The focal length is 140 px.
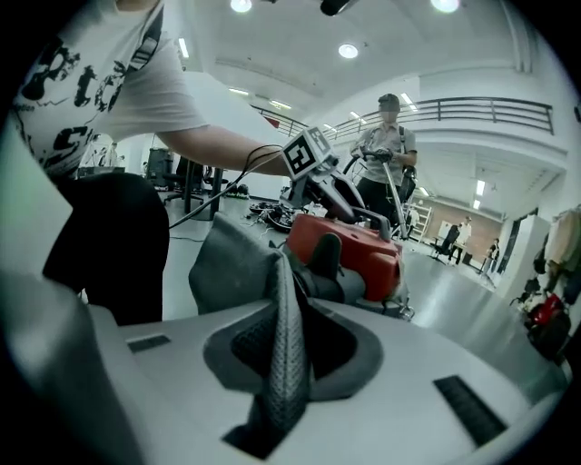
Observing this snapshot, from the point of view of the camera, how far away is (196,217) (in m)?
1.377

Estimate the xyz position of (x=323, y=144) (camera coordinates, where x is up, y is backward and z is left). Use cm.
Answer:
(15.8, -22.7, -5.0)

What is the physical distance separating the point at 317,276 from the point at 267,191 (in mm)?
4783

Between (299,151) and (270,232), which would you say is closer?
(299,151)

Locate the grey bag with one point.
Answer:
(226,263)

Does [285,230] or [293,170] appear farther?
[285,230]

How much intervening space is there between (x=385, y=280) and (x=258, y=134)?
4.587 meters

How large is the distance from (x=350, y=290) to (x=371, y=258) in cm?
5.0

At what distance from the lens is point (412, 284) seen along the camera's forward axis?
3.161 feet

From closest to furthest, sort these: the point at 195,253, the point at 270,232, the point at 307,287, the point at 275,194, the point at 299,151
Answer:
1. the point at 307,287
2. the point at 299,151
3. the point at 195,253
4. the point at 270,232
5. the point at 275,194

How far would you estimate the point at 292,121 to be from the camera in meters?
5.414

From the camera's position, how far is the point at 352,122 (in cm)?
429.2

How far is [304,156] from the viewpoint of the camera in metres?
0.220

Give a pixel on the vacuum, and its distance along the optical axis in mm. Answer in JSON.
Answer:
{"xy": [358, 246], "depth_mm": 163}

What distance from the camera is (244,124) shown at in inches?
119.96

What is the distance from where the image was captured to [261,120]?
134.80 inches

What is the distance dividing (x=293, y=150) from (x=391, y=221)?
6.288ft

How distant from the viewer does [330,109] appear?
580.9 cm

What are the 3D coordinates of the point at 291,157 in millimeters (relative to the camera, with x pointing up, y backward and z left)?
(134, -235, 9)
